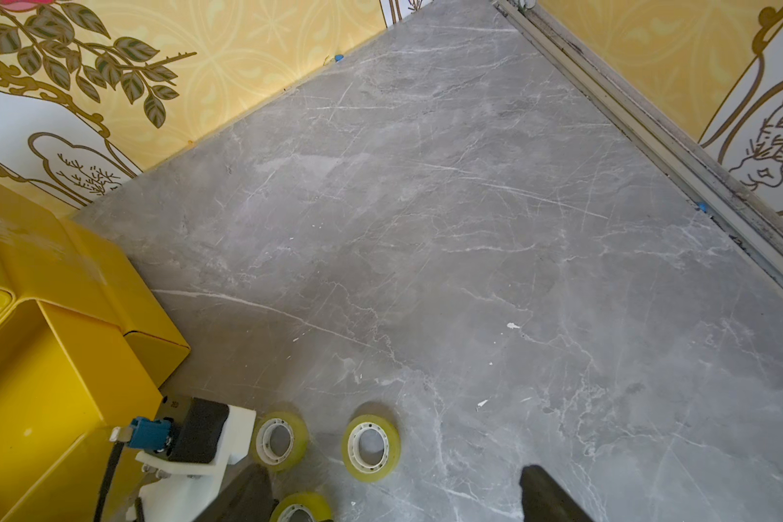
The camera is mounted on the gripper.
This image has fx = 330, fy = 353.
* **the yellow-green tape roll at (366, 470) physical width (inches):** 1.9
